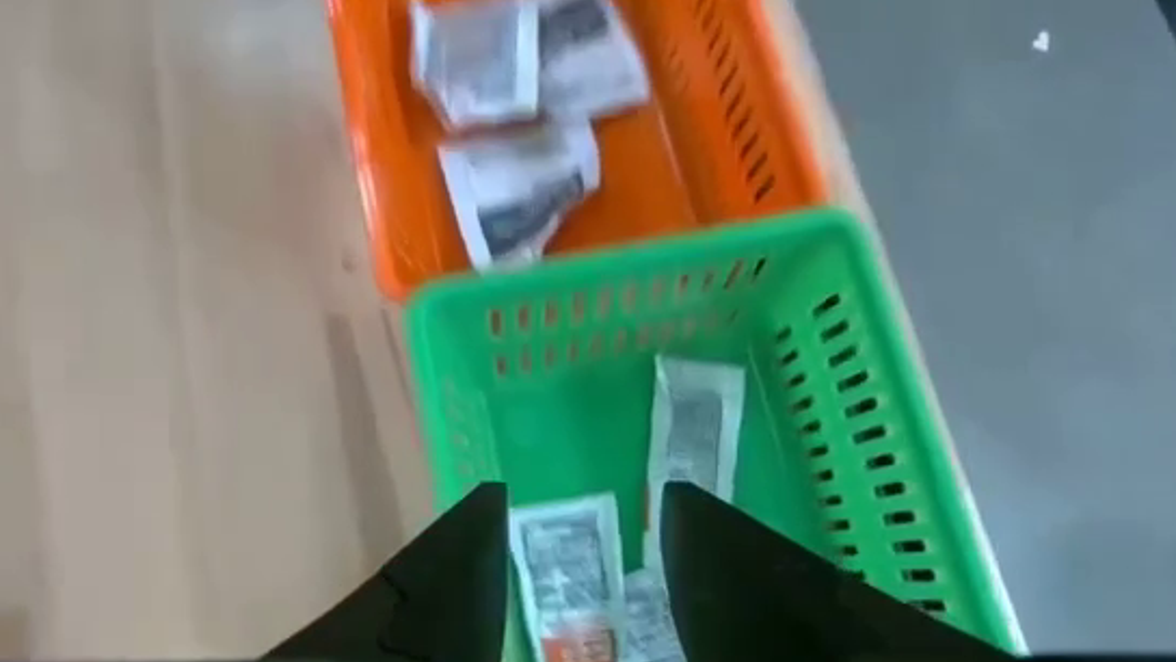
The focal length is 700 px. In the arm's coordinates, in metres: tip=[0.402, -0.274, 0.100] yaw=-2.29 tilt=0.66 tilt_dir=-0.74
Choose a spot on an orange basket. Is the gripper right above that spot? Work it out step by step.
Orange basket: at (731, 128)
Going straight down, the gripper lands at: (560, 551)
Error right in the image ≈ 0.050 m
Error up in the image ≈ 0.118 m
Image right, in the arm's axes = (cos(yaw), sin(yaw)) = (cos(-2.29), sin(-2.29)) = (-0.659, -0.752)
Image up, in the arm's axes = (-sin(yaw), cos(yaw)) = (0.752, -0.659)
Move = error right × image right + error up × image up = 0.050 × (-0.659, -0.752) + 0.118 × (0.752, -0.659) = (0.056, -0.115) m
Target = tip + move = (0.402, -0.274) + (0.056, -0.115) = (0.458, -0.389) m
Length of the move = √(0.056² + (-0.115)²) = 0.128 m
Lined up (within 0.02 m)? 0.128 ≥ 0.02, so no
